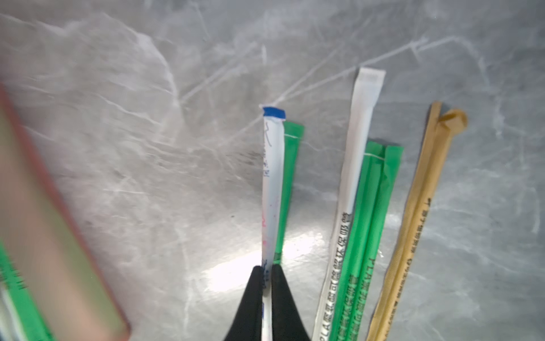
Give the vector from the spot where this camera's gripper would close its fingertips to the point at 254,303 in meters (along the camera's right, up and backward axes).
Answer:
(-0.005, 0.004, 0.025)

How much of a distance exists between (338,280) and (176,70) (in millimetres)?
174

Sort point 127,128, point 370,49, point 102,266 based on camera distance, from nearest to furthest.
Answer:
point 370,49 < point 127,128 < point 102,266

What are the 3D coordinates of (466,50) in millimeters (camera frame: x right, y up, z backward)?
(111, 60, -106)

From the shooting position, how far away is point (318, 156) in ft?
0.409

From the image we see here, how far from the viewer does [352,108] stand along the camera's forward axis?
0.386 ft

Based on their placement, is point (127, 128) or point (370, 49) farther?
point (127, 128)

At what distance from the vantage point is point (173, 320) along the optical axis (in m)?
0.158

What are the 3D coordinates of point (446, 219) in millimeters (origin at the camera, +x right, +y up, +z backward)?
(112, -30, -119)

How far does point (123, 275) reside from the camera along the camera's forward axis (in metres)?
0.159

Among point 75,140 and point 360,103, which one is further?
point 75,140

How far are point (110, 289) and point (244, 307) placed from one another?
0.540 ft

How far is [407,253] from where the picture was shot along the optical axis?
0.124 m

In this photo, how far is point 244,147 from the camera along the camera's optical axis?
0.130 meters

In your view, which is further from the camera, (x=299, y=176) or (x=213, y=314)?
(x=213, y=314)

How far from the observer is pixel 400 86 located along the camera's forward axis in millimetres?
113

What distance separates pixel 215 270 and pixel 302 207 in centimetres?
8.1

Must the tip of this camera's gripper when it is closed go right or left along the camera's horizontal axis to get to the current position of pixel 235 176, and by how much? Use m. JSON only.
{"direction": "left", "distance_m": 0.023}

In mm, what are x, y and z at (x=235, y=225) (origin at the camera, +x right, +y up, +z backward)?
(-23, -39, -139)

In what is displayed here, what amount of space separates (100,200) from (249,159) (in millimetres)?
127

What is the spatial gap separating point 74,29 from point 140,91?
2.52 inches

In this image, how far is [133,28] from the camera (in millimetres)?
130

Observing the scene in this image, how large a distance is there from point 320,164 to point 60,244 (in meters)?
0.208

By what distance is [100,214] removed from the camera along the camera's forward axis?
0.154 m

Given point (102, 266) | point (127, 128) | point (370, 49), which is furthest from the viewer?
point (102, 266)

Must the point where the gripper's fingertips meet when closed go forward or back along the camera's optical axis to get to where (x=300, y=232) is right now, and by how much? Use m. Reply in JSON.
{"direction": "forward", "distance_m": 0.038}

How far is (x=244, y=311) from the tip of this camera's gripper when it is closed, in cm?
3.0
